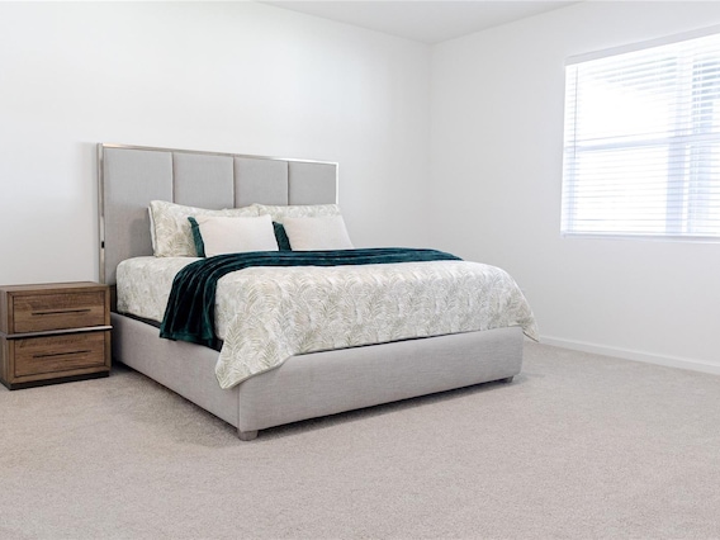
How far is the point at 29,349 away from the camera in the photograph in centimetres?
360

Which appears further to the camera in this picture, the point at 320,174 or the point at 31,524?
the point at 320,174

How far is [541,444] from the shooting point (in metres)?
2.79

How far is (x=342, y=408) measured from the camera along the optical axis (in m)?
3.06

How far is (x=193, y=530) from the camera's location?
1.99 m

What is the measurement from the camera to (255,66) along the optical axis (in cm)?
496

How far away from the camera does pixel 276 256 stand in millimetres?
3333

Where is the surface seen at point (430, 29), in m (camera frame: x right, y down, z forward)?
(0.60, -2.05, 5.58)

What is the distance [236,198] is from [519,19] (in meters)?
2.68

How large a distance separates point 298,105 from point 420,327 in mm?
2589

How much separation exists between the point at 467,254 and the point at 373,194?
39.1 inches

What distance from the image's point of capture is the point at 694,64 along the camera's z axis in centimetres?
423

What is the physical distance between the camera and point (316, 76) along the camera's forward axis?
532 cm

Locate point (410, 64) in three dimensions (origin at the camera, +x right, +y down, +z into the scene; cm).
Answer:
(46, -187, 594)

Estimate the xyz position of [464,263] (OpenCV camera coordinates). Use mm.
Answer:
(611, -41, 3813)

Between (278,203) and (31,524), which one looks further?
(278,203)

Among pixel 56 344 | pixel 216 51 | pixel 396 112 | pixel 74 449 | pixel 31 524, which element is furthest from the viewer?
pixel 396 112

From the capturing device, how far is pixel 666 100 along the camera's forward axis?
4391 millimetres

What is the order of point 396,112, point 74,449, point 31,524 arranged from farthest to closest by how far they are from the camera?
point 396,112, point 74,449, point 31,524

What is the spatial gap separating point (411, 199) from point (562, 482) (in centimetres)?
395

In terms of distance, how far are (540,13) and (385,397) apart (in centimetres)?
348

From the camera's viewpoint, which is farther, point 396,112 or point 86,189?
point 396,112

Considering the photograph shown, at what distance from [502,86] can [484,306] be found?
2499mm
